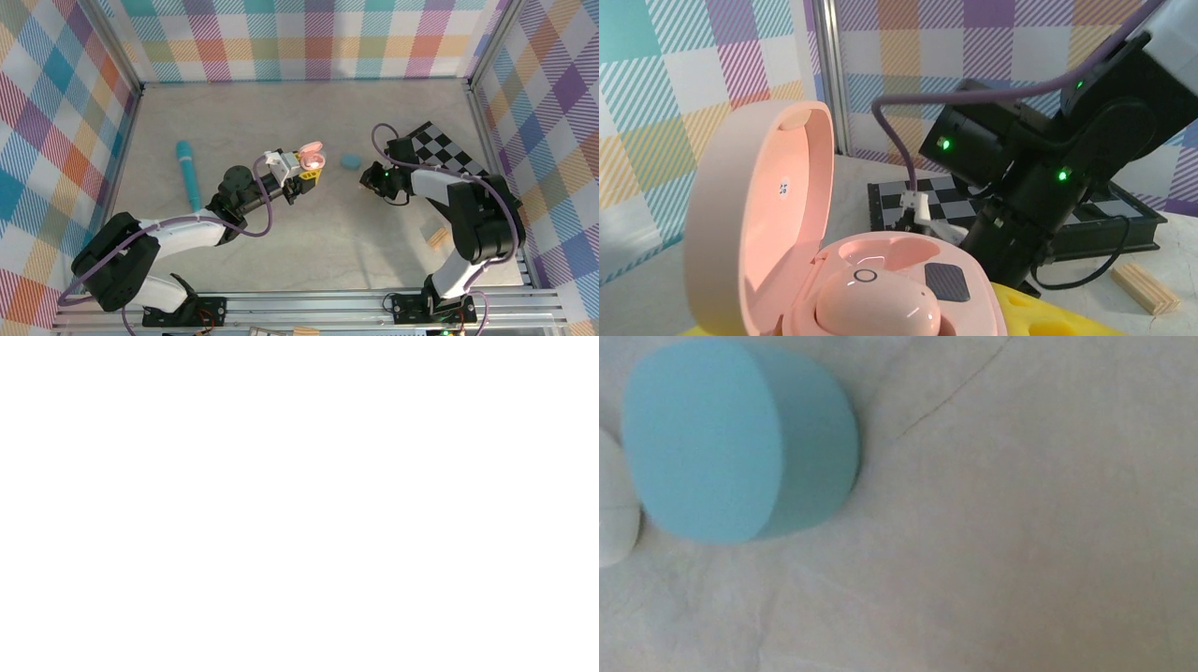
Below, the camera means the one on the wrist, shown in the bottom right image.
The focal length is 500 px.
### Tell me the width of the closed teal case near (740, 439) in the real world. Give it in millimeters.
37 mm

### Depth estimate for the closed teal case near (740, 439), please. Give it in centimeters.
9.2 cm

